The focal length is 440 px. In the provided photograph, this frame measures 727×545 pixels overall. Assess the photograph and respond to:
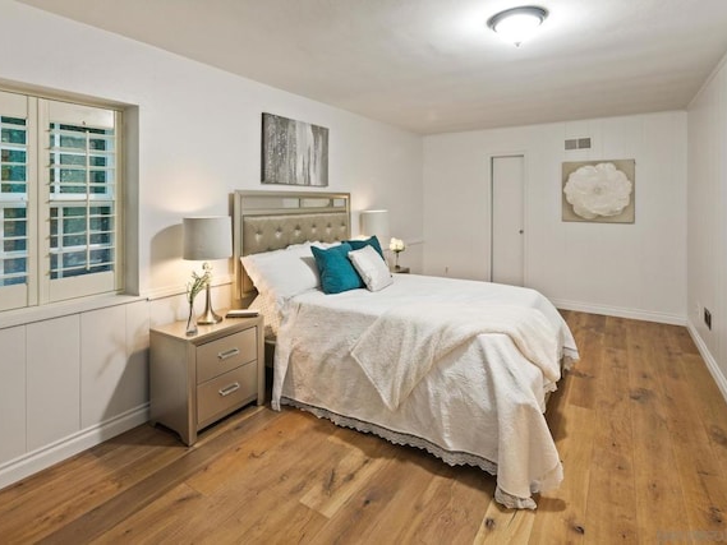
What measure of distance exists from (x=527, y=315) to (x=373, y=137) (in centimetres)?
313

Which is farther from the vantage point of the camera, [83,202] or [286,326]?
[286,326]

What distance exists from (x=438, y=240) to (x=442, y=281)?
8.96 feet

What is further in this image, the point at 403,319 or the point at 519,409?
the point at 403,319

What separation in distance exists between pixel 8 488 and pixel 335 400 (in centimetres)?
172

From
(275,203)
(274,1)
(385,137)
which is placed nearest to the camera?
(274,1)

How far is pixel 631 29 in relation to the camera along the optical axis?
256 centimetres

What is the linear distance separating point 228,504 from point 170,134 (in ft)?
7.25

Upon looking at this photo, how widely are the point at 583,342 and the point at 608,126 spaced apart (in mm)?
2574

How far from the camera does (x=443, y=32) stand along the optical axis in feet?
8.32

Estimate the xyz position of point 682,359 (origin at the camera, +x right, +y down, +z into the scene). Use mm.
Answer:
(2741, 747, 3894)

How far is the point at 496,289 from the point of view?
346cm

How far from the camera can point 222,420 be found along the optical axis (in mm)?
2766

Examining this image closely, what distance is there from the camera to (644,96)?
415 centimetres

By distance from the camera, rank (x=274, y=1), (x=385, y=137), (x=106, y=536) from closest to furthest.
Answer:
(x=106, y=536), (x=274, y=1), (x=385, y=137)

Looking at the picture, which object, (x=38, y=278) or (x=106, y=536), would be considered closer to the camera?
(x=106, y=536)

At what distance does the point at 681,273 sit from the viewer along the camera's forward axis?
16.3 ft

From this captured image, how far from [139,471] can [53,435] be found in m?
0.53

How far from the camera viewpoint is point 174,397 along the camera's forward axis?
2560mm

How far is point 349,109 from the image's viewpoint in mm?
4466

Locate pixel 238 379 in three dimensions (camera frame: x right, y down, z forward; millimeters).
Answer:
(-803, 686, 2806)

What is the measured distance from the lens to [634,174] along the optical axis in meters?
5.09

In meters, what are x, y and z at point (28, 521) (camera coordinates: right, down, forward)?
(-1.46, 1.08, 1.88)
